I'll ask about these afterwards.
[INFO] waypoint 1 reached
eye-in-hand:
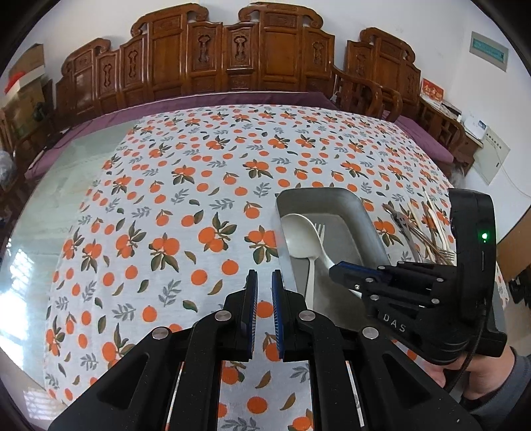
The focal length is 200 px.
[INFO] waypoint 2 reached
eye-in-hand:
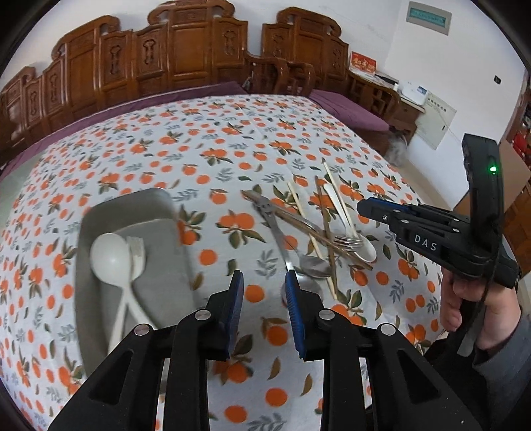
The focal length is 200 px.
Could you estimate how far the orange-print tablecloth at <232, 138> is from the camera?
38.8 centimetres
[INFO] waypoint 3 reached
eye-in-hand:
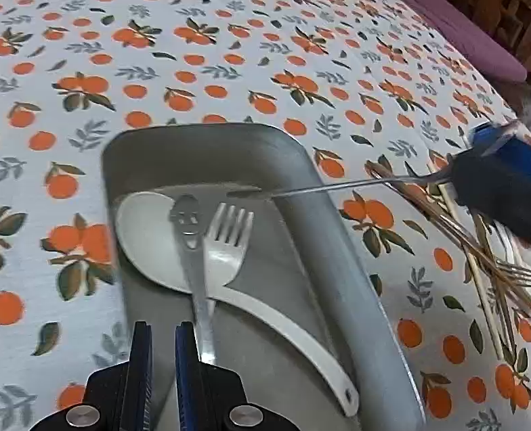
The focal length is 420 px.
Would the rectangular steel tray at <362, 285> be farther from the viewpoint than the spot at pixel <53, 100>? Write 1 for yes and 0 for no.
0
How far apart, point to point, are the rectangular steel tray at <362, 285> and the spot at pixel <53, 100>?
27.1 centimetres
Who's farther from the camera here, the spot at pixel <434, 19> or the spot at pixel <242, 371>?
The spot at pixel <434, 19>
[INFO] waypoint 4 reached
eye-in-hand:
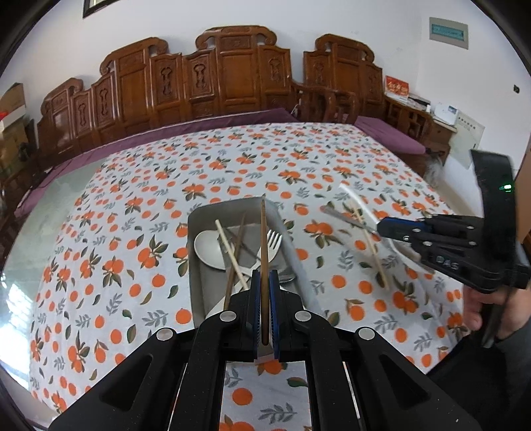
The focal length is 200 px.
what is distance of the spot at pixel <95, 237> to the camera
30.2 centimetres
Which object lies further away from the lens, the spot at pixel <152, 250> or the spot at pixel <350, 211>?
The spot at pixel <350, 211>
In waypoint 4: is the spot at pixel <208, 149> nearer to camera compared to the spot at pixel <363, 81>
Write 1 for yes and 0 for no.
1
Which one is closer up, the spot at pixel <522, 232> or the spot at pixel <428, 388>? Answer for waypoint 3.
The spot at pixel <522, 232>
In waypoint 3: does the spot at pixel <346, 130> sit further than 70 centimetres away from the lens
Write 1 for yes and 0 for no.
0
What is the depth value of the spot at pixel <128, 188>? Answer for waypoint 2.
27.4 centimetres
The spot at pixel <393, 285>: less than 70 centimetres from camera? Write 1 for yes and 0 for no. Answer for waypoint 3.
1
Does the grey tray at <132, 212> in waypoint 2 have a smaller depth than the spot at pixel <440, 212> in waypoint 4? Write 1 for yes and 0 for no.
1
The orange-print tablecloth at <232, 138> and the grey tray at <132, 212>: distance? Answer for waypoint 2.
25.6 centimetres
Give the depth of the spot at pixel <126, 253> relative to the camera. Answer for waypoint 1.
24.5 centimetres
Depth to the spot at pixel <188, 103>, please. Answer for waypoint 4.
105.5 centimetres
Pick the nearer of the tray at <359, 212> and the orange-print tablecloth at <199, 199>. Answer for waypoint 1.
The tray
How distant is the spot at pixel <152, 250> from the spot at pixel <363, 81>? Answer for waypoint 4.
171.8 centimetres
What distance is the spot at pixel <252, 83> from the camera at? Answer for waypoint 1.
102.5 centimetres
